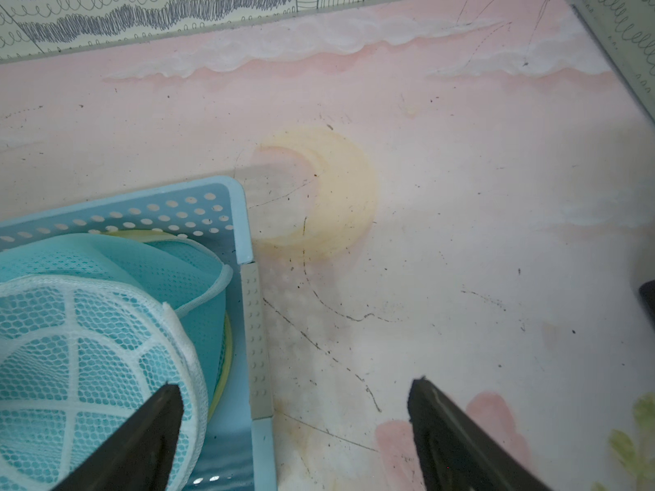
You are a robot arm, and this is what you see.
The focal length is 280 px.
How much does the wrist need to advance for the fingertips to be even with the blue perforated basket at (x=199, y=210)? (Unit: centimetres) About 14.9 cm.
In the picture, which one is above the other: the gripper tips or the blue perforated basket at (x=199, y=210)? The blue perforated basket at (x=199, y=210).
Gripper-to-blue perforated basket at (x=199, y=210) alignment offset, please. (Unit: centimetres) 7.8 cm left, 0.7 cm up.
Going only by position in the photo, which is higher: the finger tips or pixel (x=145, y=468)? The finger tips.
